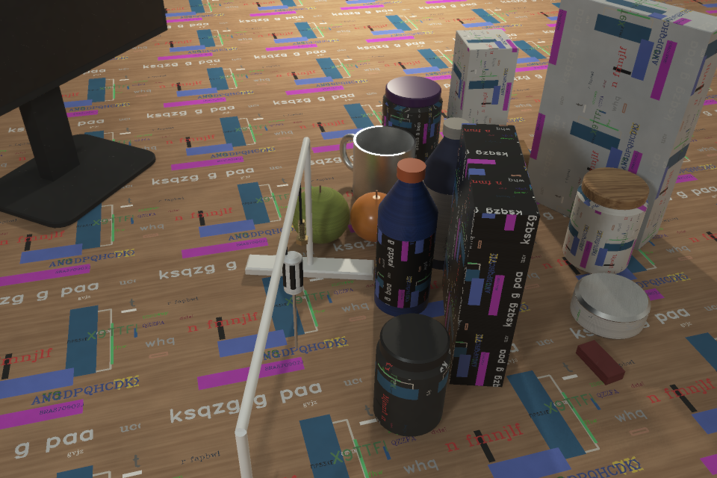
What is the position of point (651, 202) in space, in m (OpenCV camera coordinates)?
(0.373, -0.046, 0.856)

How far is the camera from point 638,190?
31.63 inches

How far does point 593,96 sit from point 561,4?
4.76 inches

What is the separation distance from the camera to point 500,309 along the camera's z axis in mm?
641

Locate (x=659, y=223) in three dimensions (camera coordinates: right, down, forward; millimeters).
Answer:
(412, -21, 919)

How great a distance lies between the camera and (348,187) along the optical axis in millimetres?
1014

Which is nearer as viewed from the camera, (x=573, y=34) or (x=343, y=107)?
(x=573, y=34)

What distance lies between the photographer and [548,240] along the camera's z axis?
91.7 cm

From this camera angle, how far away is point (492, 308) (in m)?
0.641

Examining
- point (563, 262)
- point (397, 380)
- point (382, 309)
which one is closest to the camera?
point (397, 380)

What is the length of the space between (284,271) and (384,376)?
0.132m

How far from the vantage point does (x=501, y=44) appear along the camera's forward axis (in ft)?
2.986

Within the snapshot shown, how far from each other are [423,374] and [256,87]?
33.30 inches

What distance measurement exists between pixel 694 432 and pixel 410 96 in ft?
1.821

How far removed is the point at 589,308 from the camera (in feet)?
2.492

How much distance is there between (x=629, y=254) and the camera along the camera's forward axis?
33.21 inches

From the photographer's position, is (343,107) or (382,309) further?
(343,107)
